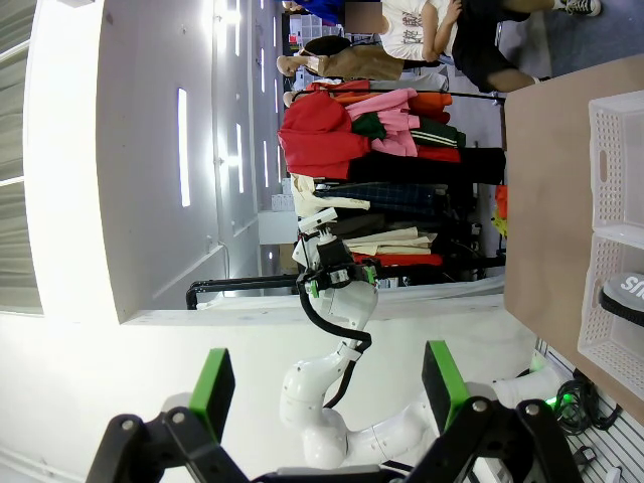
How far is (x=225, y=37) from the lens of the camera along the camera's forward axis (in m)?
3.880

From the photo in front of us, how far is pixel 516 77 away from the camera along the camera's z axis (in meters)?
1.543

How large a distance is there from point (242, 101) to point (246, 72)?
52.6cm

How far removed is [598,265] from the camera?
19.02 inches

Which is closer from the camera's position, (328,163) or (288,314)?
(328,163)

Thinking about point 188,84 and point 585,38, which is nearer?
point 585,38

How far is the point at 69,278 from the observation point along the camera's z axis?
1.797 meters

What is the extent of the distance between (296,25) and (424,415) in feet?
24.584

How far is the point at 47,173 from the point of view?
65.00 inches

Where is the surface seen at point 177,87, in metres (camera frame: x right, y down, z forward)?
(-1.219, -1.331, 2.675)

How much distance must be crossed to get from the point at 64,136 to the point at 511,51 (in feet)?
9.162

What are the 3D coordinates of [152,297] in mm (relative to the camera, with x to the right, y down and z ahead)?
(-1177, 346, 2304)

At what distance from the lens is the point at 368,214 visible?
189.5 cm

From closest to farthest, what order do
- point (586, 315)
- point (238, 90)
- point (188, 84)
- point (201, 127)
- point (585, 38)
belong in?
point (586, 315) → point (585, 38) → point (188, 84) → point (201, 127) → point (238, 90)

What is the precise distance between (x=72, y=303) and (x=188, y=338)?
0.800m

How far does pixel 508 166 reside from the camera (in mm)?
871

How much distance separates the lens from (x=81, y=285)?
5.930ft

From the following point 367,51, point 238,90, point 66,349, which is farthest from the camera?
point 238,90

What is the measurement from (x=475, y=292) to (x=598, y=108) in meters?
1.873

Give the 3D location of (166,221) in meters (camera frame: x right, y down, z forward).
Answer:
(-1.182, -0.188, 2.569)

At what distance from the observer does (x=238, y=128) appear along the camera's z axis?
4.508 meters

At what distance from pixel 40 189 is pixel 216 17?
9.804 ft

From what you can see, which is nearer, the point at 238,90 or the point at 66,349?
the point at 66,349
